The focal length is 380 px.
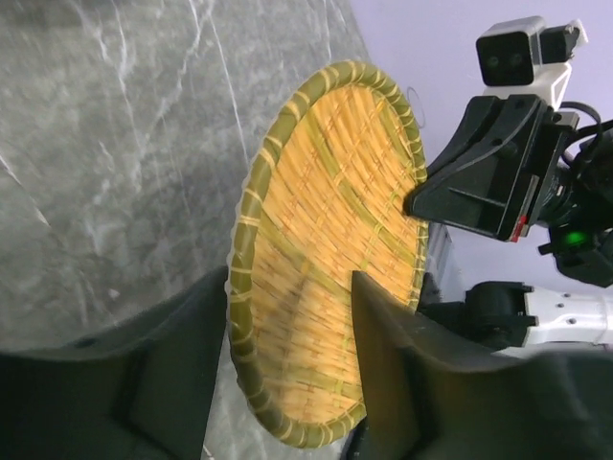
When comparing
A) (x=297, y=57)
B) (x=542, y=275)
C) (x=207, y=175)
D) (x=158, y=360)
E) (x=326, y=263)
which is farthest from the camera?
(x=542, y=275)

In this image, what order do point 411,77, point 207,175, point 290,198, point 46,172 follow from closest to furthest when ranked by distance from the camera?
point 290,198 → point 46,172 → point 207,175 → point 411,77

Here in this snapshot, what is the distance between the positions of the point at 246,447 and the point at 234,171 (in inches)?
8.53

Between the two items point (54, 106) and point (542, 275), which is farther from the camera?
point (542, 275)

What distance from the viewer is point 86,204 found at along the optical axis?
216 millimetres

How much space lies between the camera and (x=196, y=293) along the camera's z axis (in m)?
0.110

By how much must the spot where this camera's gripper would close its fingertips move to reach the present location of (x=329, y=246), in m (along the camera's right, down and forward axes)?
(0.017, -0.011, 0.031)

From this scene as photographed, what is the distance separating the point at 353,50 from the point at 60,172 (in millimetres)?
517

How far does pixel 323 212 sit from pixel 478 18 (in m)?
0.606

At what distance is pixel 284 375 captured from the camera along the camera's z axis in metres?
0.152

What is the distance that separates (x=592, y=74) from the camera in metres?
0.573

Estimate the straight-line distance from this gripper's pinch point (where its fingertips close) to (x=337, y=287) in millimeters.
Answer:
48

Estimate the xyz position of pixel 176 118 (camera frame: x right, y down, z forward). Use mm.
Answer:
(-97, -86, 282)

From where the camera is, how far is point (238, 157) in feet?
1.081

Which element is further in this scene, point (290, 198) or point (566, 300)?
point (566, 300)

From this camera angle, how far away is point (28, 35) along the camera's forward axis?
0.209 meters

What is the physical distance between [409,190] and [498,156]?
0.079m

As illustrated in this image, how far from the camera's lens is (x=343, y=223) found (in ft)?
0.620

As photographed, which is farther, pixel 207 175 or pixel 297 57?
pixel 297 57

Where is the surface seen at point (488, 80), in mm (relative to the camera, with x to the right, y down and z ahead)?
(147, -122, 298)

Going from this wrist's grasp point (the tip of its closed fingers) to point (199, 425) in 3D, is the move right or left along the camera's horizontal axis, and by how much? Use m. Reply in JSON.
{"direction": "left", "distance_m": 0.025}

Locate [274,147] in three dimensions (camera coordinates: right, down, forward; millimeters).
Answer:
(-10, -27, 118)

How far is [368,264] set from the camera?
21.4 cm

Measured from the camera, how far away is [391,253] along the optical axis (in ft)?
0.760

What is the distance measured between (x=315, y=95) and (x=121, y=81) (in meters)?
0.182

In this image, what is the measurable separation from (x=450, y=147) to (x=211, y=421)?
255 millimetres

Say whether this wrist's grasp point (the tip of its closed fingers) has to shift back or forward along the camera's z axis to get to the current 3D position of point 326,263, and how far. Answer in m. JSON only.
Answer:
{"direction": "forward", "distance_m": 0.030}
